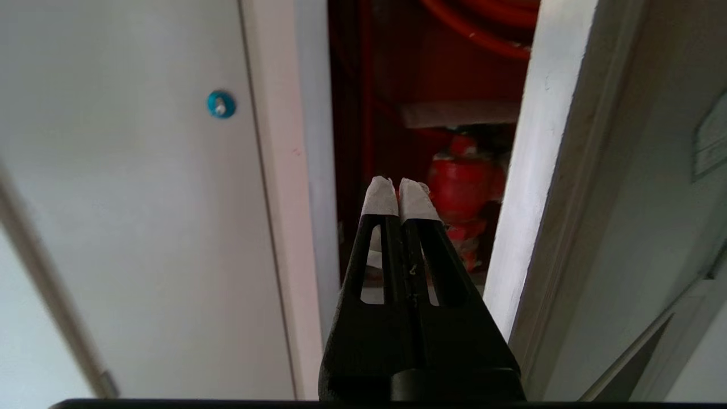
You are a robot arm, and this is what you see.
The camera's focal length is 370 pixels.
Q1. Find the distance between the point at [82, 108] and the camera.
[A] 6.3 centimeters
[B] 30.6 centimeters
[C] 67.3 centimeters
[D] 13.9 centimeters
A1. [C] 67.3 centimeters

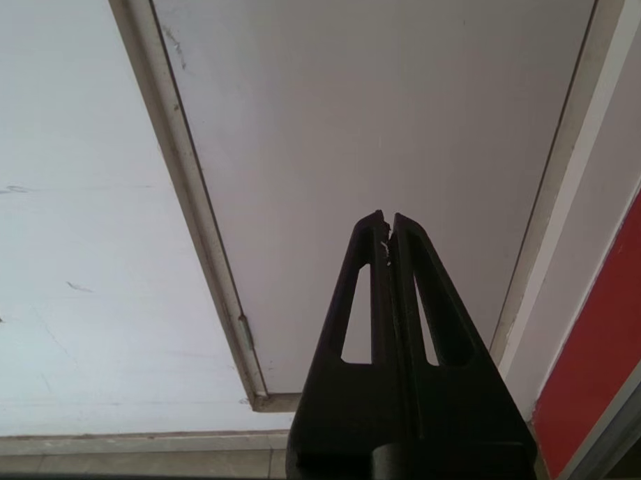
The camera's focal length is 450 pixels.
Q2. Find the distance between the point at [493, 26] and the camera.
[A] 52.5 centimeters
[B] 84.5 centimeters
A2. [A] 52.5 centimeters

